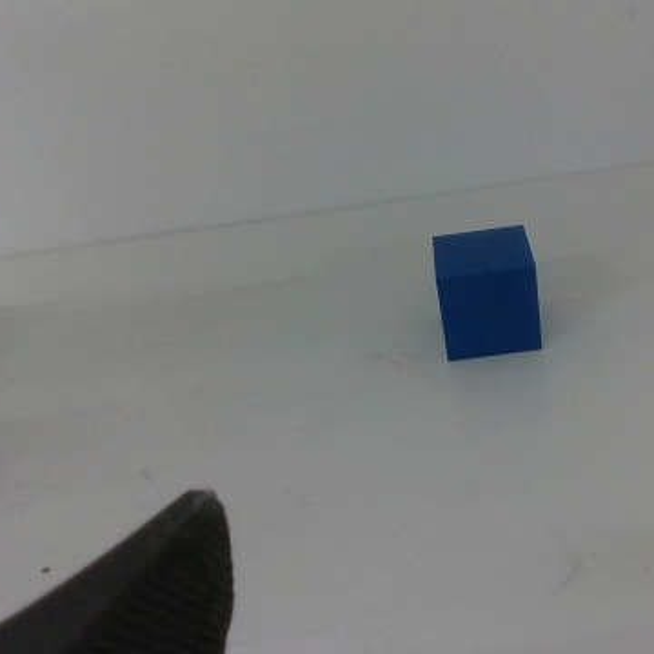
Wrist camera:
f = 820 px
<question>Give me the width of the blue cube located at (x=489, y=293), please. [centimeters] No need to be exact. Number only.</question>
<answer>5</answer>
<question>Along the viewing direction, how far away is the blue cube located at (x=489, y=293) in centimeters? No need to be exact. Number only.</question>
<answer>41</answer>
